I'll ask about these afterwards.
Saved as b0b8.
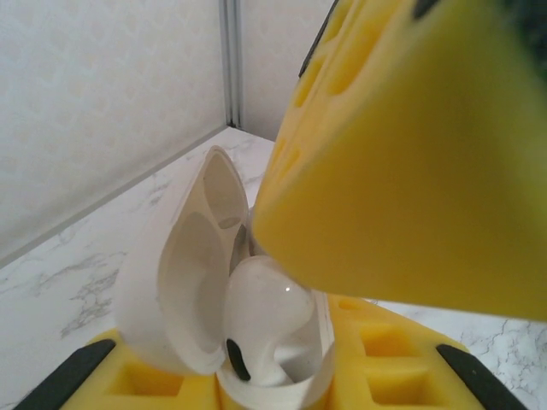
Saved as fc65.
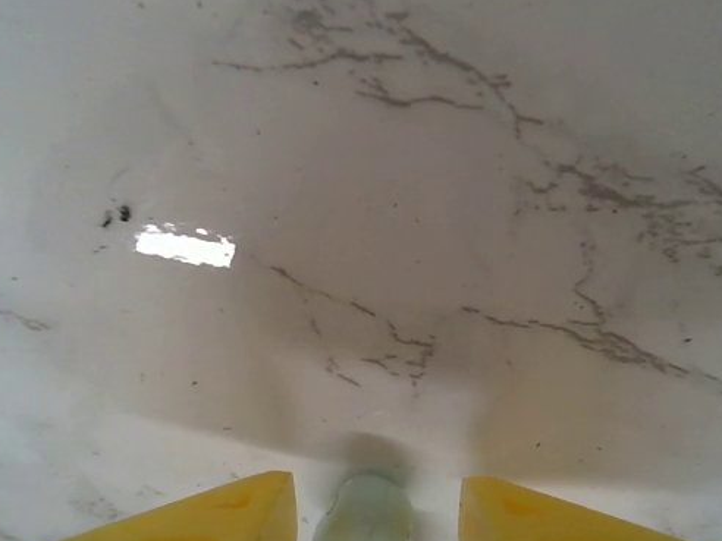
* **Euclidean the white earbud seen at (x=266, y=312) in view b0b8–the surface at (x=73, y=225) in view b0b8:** 59 centimeters
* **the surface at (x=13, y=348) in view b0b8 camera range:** 39 centimeters
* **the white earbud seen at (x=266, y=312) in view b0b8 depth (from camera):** 6 centimeters
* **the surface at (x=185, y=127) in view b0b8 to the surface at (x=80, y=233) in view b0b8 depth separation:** 22 centimeters
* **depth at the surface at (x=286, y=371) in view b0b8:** 6 centimeters
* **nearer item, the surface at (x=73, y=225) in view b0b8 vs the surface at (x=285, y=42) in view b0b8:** The surface at (x=73, y=225) in view b0b8
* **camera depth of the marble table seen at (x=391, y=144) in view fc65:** 7 centimeters
